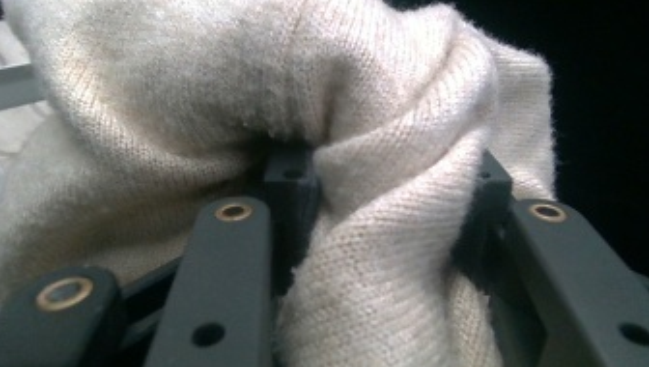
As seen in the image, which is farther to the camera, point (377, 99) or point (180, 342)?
point (377, 99)

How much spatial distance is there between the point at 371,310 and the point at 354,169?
0.088ft

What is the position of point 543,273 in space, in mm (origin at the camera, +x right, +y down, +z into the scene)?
(35, 15, 66)

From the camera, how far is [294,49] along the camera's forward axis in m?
0.082

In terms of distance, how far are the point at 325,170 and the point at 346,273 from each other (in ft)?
0.071

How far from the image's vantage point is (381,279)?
77mm

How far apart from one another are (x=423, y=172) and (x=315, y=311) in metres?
0.034

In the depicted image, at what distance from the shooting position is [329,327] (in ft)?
0.247

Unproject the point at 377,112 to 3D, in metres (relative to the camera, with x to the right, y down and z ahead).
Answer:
(0.011, -0.014, 0.083)

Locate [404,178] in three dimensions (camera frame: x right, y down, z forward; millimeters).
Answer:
(16, -1, 81)

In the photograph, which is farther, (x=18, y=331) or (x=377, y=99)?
(x=377, y=99)

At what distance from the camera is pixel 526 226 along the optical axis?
76mm

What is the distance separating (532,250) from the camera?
0.071 meters

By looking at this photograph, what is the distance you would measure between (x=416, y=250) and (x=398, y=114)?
27 mm

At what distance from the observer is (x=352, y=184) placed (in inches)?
3.29

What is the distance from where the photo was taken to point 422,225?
0.078 meters

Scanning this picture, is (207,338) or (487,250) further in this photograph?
(487,250)

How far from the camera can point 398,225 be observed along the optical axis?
0.252 feet

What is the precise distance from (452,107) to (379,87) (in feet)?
0.049

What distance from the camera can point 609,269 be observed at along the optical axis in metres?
0.065
